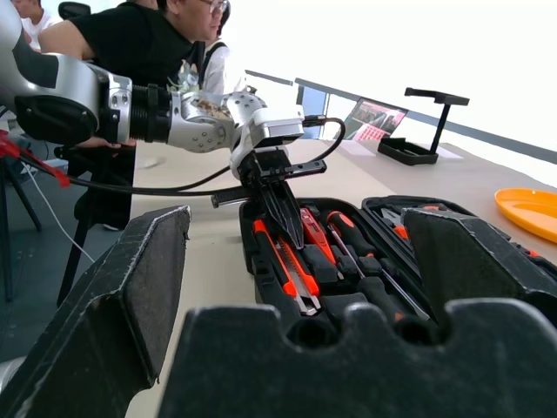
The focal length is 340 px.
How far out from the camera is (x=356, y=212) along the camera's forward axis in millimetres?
397

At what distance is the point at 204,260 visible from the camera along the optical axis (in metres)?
0.330

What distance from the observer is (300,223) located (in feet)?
1.114

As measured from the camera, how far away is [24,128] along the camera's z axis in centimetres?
29.6

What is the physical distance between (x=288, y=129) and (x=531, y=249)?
1.179 feet

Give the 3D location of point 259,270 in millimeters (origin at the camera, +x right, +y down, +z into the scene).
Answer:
(-13, 52, 280)

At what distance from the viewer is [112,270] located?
0.201ft

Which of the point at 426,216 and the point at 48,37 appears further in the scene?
the point at 48,37

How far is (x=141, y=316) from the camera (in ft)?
0.204

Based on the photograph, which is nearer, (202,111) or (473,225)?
(473,225)

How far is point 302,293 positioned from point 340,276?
1.82 inches

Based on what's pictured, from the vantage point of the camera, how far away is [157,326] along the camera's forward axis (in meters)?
0.069

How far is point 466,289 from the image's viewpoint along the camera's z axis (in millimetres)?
72

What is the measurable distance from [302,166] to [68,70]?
0.231m

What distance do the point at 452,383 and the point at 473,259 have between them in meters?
0.037

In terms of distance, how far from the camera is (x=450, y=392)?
0.128 feet

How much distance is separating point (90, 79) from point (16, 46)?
2.34 inches

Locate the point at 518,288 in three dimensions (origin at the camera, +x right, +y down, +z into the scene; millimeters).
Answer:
(40, 14, 57)

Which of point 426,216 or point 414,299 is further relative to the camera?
point 414,299

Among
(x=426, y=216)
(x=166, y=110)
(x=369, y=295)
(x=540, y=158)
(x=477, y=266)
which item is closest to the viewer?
(x=477, y=266)

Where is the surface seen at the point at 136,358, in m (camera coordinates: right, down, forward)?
(-0.026, 0.029, 0.064)

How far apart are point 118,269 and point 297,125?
0.278m

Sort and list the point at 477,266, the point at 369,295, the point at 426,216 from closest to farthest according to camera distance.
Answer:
1. the point at 477,266
2. the point at 426,216
3. the point at 369,295
